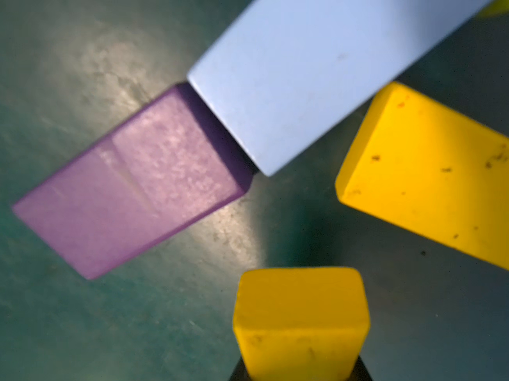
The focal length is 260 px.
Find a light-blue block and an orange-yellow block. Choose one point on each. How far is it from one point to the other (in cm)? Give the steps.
Light-blue block: at (302, 57), depth ≈ 5.6 cm
Orange-yellow block: at (302, 310), depth ≈ 6.8 cm
Offset across the image ≈ 5.4 cm
Depth offset = 6.8 − 5.6 = 1.2 cm
Total distance = √(offset across the image² + depth offset²) = √(5.4² + 1.2²) = 5.5 cm
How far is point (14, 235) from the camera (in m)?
0.10
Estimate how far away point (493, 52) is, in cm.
6.8
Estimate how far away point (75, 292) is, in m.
0.11
